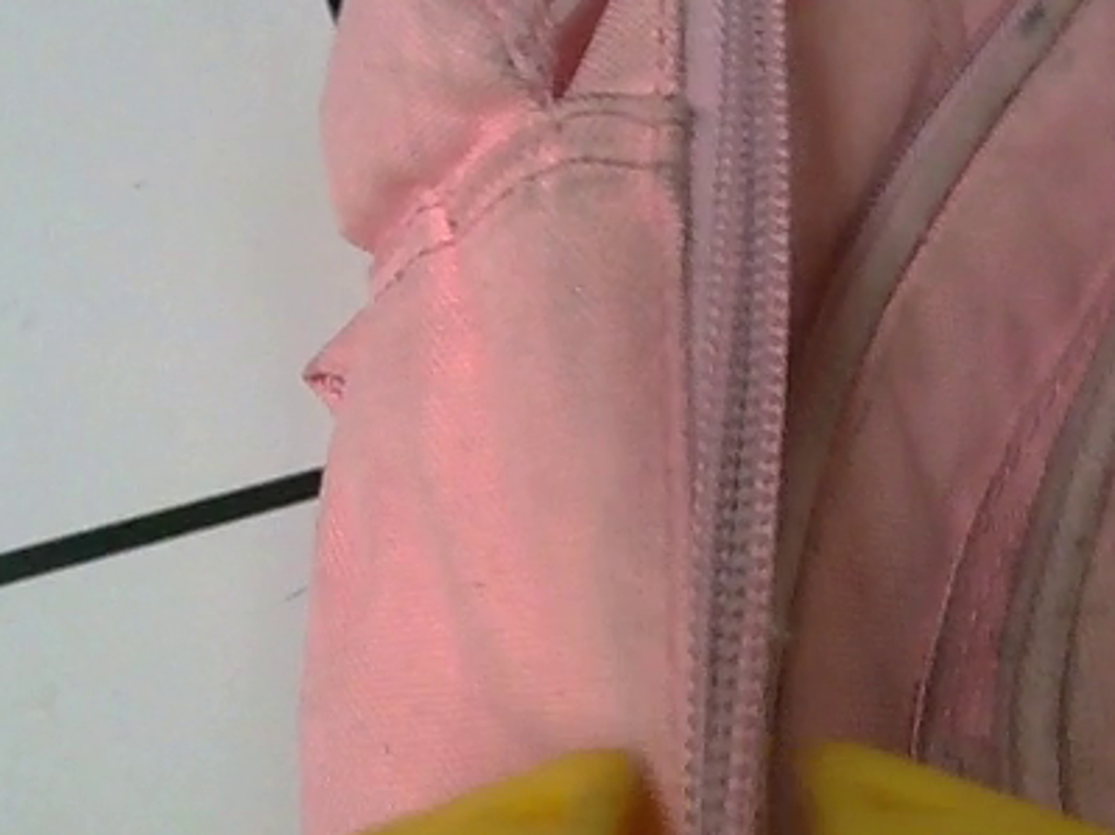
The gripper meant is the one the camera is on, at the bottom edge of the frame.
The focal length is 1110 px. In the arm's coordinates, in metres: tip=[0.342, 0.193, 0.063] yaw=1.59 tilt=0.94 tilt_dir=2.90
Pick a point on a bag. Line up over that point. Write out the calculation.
Bag: pixel (957, 188)
Spot straight below the gripper: (711, 804)
Offset right in the image ≈ 0.025 m
Offset up in the image ≈ 0.060 m
Image right, in the arm's axes = (cos(yaw), sin(yaw)) = (cos(1.59), sin(1.59)) = (-0.019, 1.000)
Image up, in the arm's axes = (-sin(yaw), cos(yaw)) = (-1.000, -0.019)
Move = offset right × image right + offset up × image up = 0.025 × (-0.019, 1.000) + 0.060 × (-1.000, -0.019) = (-0.060, 0.024) m
New position = tip + move = (0.342, 0.193) + (-0.060, 0.024) = (0.282, 0.217) m
Length of the move = √((-0.060)² + 0.024²) = 0.065 m
Lined up before moving (within 0.02 m)? 0.065 ≥ 0.02, so no
